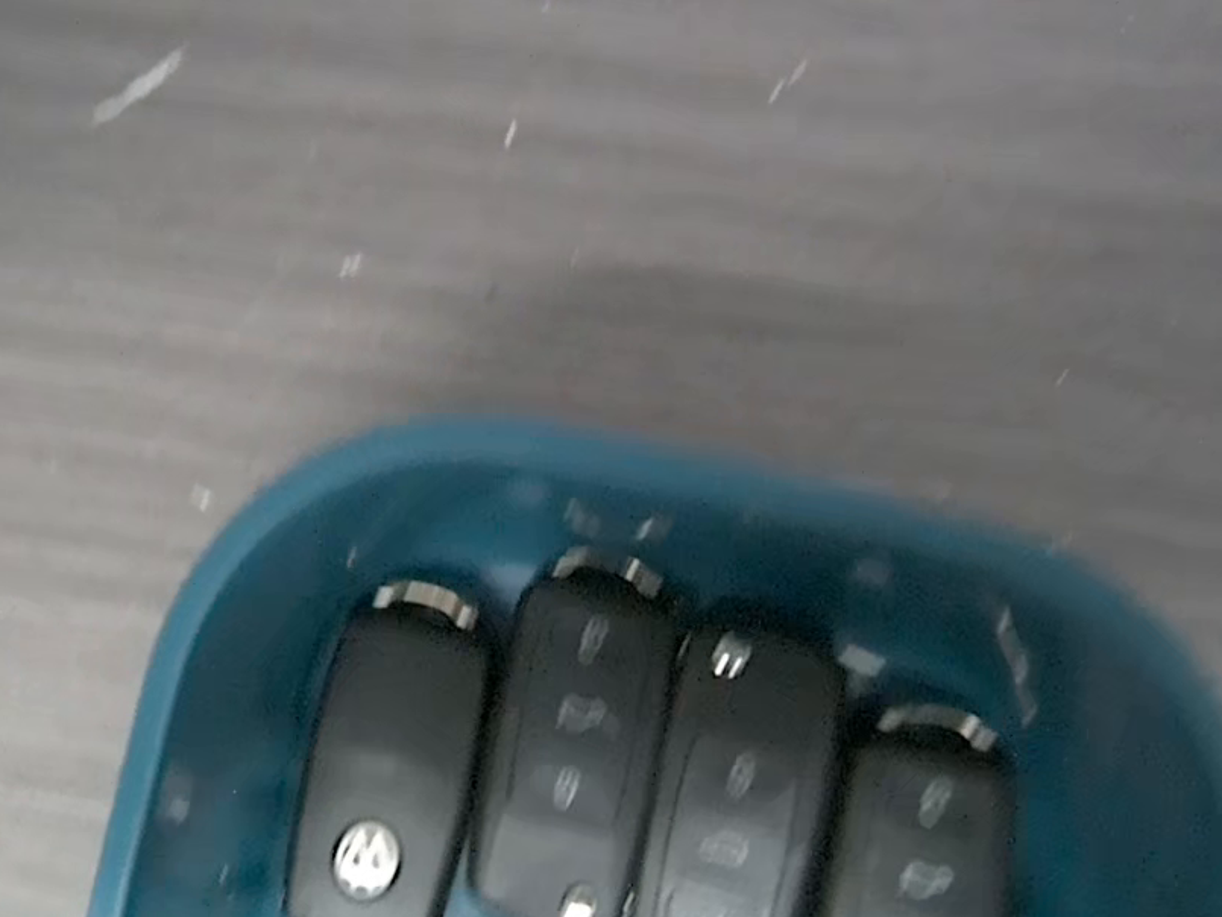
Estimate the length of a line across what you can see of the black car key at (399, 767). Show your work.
Real size ≈ 3.0 cm
Edge pixels: (310, 750), (471, 781)
Apparent size = √((471 − 310)² + (781 − 750)²) = 164 px
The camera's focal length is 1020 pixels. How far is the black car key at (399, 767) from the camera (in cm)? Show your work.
Distance = focal length × real size ÷ apparent size = 1020 × 3.0 ÷ 164 = 18.7 cm
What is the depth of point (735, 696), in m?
0.184
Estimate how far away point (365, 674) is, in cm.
18.9
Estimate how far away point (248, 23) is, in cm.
22.1
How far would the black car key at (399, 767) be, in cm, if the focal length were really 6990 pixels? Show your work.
Distance = focal length × real size ÷ apparent size = 6990 × 3.0 ÷ 164 = 127.9 cm
